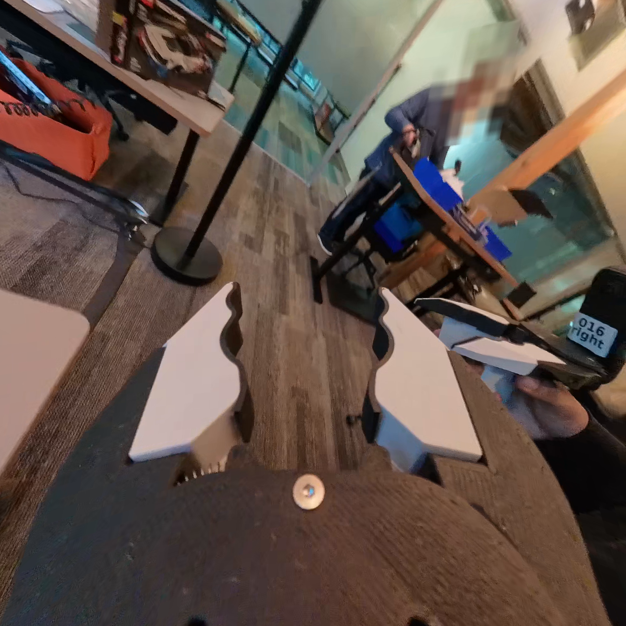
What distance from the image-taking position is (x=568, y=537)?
0.05 meters

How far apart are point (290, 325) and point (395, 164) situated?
1346 millimetres

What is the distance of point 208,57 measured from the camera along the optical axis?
1.18 m

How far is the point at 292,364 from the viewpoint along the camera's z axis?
5.344 ft

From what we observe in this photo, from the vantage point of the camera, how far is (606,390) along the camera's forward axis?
2.34m

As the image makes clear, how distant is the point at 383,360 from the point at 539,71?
176.77 inches

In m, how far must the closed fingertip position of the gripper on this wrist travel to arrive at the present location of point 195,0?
4.04

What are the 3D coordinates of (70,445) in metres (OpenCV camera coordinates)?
(-0.776, 0.422, 0.839)

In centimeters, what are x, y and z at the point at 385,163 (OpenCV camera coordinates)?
(57.4, -118.0, 207.7)

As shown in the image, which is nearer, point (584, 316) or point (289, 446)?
point (584, 316)

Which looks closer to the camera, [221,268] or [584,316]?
[584,316]

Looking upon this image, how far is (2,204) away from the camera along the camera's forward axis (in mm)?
1110

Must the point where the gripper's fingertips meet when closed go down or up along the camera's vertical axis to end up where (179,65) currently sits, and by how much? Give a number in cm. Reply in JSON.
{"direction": "up", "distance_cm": 104.5}

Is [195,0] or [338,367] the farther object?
[195,0]

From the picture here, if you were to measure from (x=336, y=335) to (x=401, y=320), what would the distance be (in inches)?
78.84

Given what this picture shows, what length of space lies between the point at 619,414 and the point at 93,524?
3.87m

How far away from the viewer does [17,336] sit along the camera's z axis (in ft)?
1.06

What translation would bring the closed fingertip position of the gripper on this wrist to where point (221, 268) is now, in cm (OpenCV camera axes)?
(-59.6, -27.8, 155.9)

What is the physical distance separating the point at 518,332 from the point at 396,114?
2.15 meters

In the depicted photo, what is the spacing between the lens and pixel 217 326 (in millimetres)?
101

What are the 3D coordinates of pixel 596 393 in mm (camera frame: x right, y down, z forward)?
(2526, 715, 2338)

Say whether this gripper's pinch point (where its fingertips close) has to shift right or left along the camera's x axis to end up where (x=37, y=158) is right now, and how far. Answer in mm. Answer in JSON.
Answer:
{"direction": "left", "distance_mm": 1371}

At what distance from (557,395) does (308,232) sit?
2.75 m

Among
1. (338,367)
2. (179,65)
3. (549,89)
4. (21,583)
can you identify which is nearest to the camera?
(21,583)

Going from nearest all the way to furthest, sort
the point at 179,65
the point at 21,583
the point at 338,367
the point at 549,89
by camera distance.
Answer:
the point at 21,583 < the point at 179,65 < the point at 338,367 < the point at 549,89

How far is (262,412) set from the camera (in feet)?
4.35

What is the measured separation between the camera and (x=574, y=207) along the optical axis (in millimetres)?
4194
